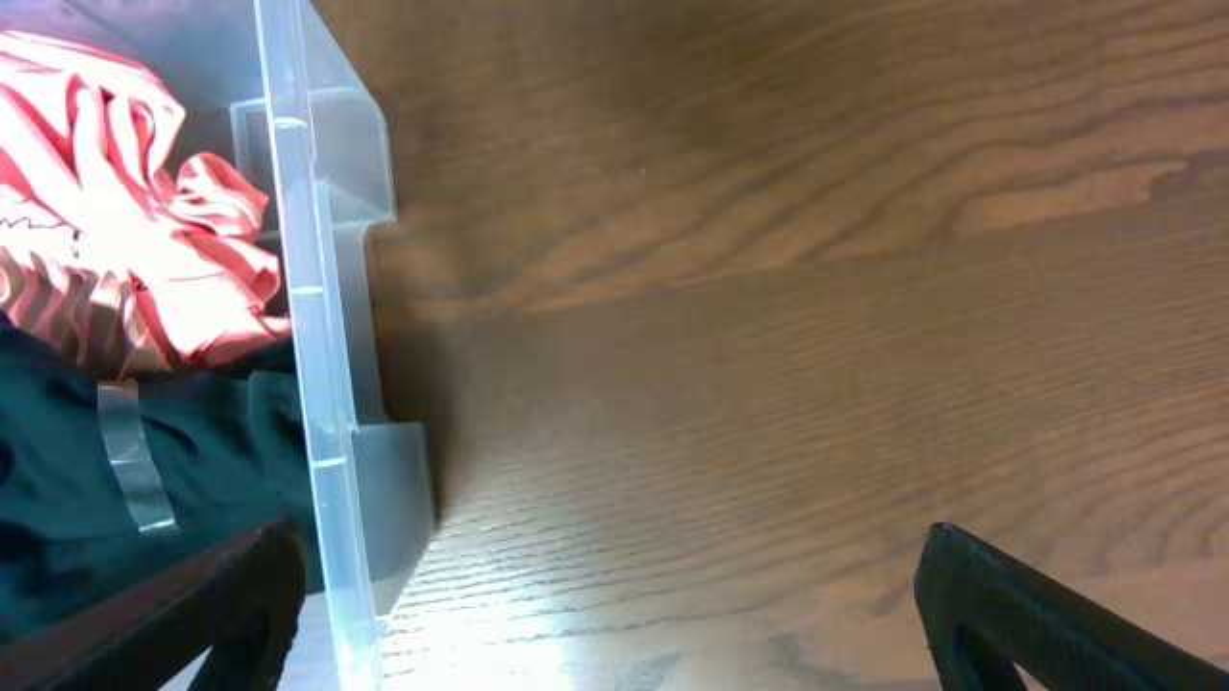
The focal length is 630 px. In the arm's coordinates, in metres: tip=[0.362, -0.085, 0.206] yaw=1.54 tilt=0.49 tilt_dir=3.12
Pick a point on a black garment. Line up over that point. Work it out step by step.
Black garment: at (219, 415)
Going straight down, the gripper lands at: (612, 438)
Error right in the image ≈ -0.149 m
Error up in the image ≈ 0.013 m
Image right, in the arm's axes = (cos(yaw), sin(yaw)) = (cos(1.54), sin(1.54)) = (0.031, 1.000)
Image up, in the arm's axes = (-sin(yaw), cos(yaw)) = (-1.000, 0.031)
Move = error right × image right + error up × image up = -0.149 × (0.031, 1.000) + 0.013 × (-1.000, 0.031) = (-0.018, -0.149) m
New position = tip + move = (0.362, -0.085) + (-0.018, -0.149) = (0.344, -0.234) m
Length of the move = √((-0.018)² + (-0.149)²) = 0.150 m
Already lined up (within 0.02 m)? 0.150 ≥ 0.02, so no
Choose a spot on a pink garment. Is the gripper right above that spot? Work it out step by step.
Pink garment: at (139, 233)
Going straight down, the gripper lands at: (612, 438)
Error right in the image ≈ -0.197 m
Error up in the image ≈ 0.087 m
Image right, in the arm's axes = (cos(yaw), sin(yaw)) = (cos(1.54), sin(1.54)) = (0.031, 1.000)
Image up, in the arm's axes = (-sin(yaw), cos(yaw)) = (-1.000, 0.031)
Move = error right × image right + error up × image up = -0.197 × (0.031, 1.000) + 0.087 × (-1.000, 0.031) = (-0.093, -0.194) m
New position = tip + move = (0.362, -0.085) + (-0.093, -0.194) = (0.269, -0.279) m
Length of the move = √((-0.093)² + (-0.194)²) = 0.215 m
Lined up (within 0.02 m)? 0.215 ≥ 0.02, so no
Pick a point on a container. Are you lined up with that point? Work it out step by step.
Container: at (233, 60)
Going straight down, the gripper lands at: (612, 438)
Error right in the image ≈ -0.183 m
Error up in the image ≈ 0.178 m
Image right, in the arm's axes = (cos(yaw), sin(yaw)) = (cos(1.54), sin(1.54)) = (0.031, 1.000)
Image up, in the arm's axes = (-sin(yaw), cos(yaw)) = (-1.000, 0.031)
Move = error right × image right + error up × image up = -0.183 × (0.031, 1.000) + 0.178 × (-1.000, 0.031) = (-0.184, -0.177) m
New position = tip + move = (0.362, -0.085) + (-0.184, -0.177) = (0.178, -0.262) m
Length of the move = √((-0.184)² + (-0.177)²) = 0.255 m
Lined up (within 0.02 m)? 0.255 ≥ 0.02, so no
